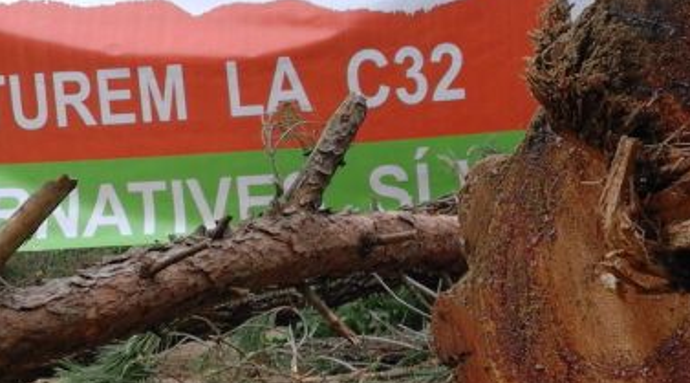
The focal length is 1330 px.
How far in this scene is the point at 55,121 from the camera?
5.43 metres

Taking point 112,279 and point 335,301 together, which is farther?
point 335,301

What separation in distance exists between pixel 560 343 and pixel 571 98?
346mm

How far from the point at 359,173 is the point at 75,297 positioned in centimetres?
246

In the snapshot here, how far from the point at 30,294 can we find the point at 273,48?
269 cm

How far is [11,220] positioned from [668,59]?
134 centimetres

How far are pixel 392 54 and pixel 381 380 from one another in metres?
1.68

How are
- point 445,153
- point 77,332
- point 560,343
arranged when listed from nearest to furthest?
point 560,343, point 77,332, point 445,153

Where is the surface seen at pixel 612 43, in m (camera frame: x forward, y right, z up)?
(1.67, 0.33, 0.19)

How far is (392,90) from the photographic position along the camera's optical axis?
5.09m

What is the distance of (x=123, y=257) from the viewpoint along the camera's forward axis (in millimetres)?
2865

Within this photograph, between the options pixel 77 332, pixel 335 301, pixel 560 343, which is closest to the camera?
pixel 560 343

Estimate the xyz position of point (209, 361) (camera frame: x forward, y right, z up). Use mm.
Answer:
(4326, -441, -553)

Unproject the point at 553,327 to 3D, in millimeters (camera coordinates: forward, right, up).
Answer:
(1814, 284, -184)

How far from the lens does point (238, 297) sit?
307 cm

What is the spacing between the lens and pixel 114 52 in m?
5.40

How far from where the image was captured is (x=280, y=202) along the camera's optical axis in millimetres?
3171

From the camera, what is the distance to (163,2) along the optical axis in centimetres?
546

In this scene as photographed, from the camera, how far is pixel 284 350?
4.07 m

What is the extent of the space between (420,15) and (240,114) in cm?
80

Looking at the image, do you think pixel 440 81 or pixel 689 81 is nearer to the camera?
pixel 689 81

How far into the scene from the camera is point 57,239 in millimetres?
5283

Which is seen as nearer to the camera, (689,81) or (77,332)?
(689,81)
